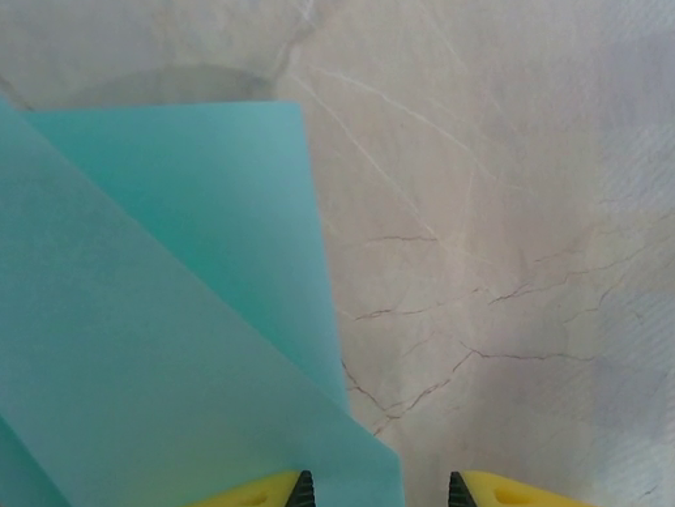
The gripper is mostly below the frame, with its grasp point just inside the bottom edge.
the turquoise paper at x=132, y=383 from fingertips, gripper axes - 3 centimetres left, then 3 centimetres up, then 1 centimetre back
